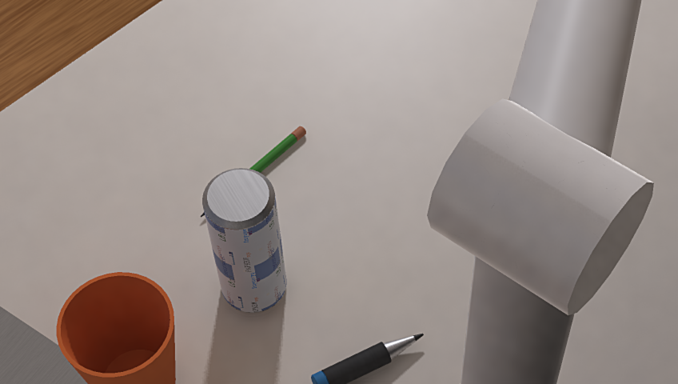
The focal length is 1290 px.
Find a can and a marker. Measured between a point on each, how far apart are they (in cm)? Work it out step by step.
Can: pixel (245, 238), depth: about 93.2 cm
Marker: pixel (363, 362), depth: about 98.4 cm
Gap in the image plane: about 12.9 cm
Depth gap = 98.4 - 93.2 = 5.2 cm
Distance = sqrt(gap in the image plane^2 + depth gap^2) = sqrt(12.9^2 + 5.2^2) = 13.9 cm
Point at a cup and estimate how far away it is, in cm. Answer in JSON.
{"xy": [119, 331], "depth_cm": 98.6}
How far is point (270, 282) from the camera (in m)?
1.00
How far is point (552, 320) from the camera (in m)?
0.59
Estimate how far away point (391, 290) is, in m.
1.04
